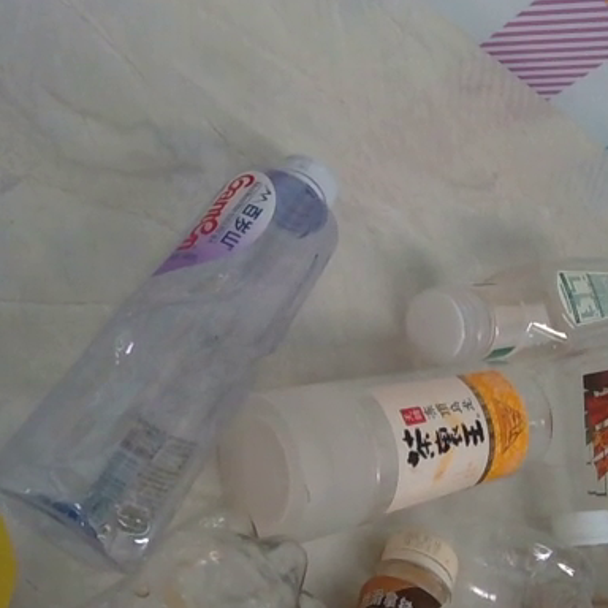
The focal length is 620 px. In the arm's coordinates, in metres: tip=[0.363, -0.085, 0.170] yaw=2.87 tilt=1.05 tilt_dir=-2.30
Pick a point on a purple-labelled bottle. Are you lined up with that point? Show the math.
Purple-labelled bottle: pixel (176, 355)
Going straight down, the gripper lands at: (42, 575)
Error right in the picture ~ 0.022 m
Error up in the picture ~ 0.069 m
Picture right, in the arm's axes = (cos(yaw), sin(yaw)) = (cos(2.87), sin(2.87)) = (-0.963, 0.268)
Picture up, in the arm's axes = (-sin(yaw), cos(yaw)) = (-0.268, -0.963)
Move = error right * picture right + error up * picture up = 0.022 * (-0.963, 0.268) + 0.069 * (-0.268, -0.963) = (-0.040, -0.061) m
Target = tip + move = (0.363, -0.085) + (-0.040, -0.061) = (0.323, -0.146) m
Length of the move = sqrt((-0.040)**2 + (-0.061)**2) = 0.073 m
Lined up (within 0.02 m)? 0.073 >= 0.02, so no
